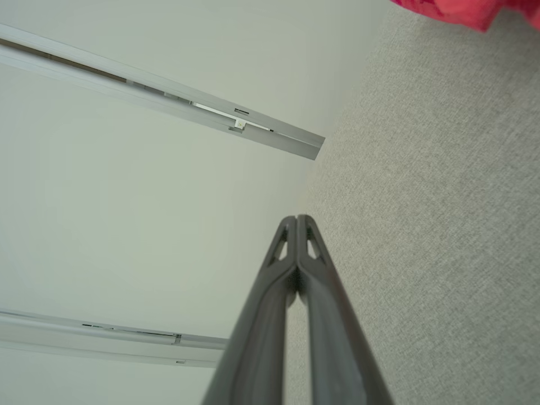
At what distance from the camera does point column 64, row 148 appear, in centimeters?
about 73.9 centimeters
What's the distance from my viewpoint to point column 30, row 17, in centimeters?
about 56.8 centimeters
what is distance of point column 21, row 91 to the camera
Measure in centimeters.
about 65.2 centimeters
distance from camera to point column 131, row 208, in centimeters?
about 85.8 centimeters
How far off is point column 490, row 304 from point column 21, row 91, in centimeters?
about 91.8 centimeters
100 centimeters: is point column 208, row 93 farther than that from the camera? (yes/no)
no
